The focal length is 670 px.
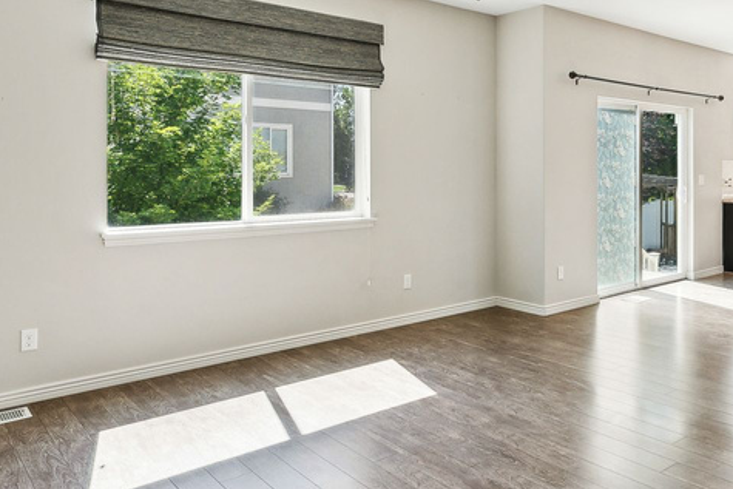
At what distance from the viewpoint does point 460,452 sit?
3.09m

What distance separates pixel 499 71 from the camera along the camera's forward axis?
5779 millimetres

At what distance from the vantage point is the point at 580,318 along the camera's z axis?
17.5 feet

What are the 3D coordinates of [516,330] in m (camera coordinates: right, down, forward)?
(1.17, 0.66, 5.10)

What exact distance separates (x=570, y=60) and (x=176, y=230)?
3.36 meters

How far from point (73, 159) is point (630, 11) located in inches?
167

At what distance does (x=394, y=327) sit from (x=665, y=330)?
2.09m

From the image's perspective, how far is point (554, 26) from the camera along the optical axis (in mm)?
5331

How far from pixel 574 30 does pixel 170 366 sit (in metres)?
4.00

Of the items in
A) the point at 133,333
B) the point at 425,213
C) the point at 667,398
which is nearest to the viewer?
the point at 667,398

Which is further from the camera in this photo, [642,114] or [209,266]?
[642,114]

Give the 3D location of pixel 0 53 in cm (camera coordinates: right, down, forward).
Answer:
(-182, -101, 390)

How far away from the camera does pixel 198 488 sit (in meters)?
3.01

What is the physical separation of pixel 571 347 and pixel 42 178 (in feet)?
10.9

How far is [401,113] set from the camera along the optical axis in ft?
17.4

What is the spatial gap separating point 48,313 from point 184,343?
0.77 m

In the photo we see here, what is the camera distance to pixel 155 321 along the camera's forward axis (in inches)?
177

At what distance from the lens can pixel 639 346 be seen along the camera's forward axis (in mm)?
4463

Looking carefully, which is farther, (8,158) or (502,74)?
(502,74)

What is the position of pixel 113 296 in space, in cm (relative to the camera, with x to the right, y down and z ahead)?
(-138, 27, 434)

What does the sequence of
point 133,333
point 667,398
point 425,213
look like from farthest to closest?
1. point 425,213
2. point 133,333
3. point 667,398

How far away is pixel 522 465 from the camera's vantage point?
291 centimetres

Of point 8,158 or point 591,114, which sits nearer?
point 8,158
